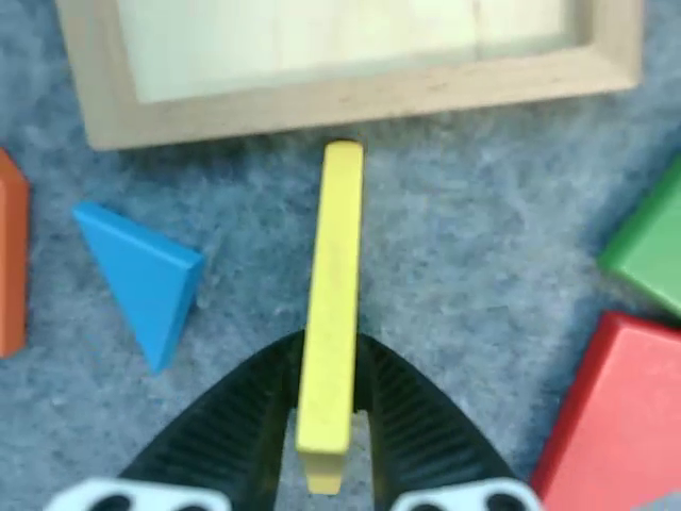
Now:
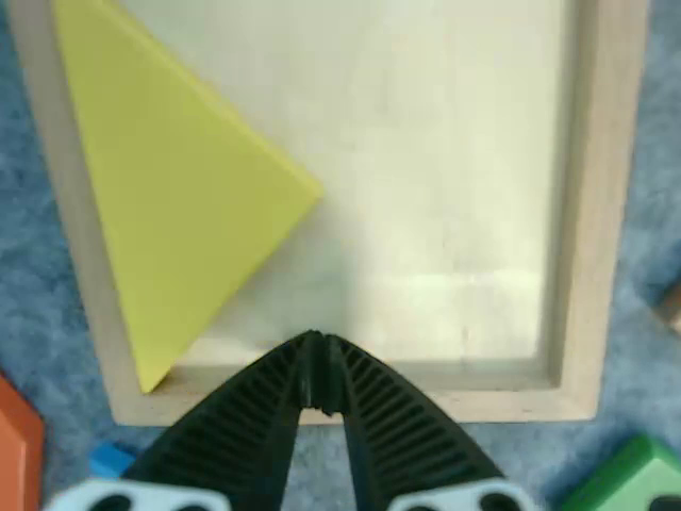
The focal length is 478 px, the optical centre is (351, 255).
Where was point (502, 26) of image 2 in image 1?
out of view
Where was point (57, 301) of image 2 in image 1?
[39, 27]
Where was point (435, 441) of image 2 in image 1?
on the gripper
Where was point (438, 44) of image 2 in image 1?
out of view
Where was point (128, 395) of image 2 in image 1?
[108, 111]
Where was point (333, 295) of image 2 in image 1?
out of view
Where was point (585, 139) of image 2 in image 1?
out of view
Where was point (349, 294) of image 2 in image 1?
out of view
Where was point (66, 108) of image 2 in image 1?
out of view
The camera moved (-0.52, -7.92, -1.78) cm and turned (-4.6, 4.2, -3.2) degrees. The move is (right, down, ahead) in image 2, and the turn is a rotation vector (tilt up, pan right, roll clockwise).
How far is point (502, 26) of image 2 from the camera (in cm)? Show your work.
In image 1: out of view, so can't triangulate
Depth by eye: about 9.8 cm
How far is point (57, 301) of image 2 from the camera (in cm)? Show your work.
In image 1: (39, 27)
Lens distortion: small
Corrected for the turn = (39, 27) rotated by (4.6, -4.2, 3.2) degrees = (-14, -56)
Shift in y = -56 - 301 = -357 px
Pixels from centre = -56 - 255 = -311 px
Depth = (focal length * move down - pixels from centre * move ahead) / shift = (478 * (-7.92) - (-311) * (-1.78)) / (-357) = (-3785.76 - 553.58) / (-357) = -4339.34 / (-357) = 12.2 cm
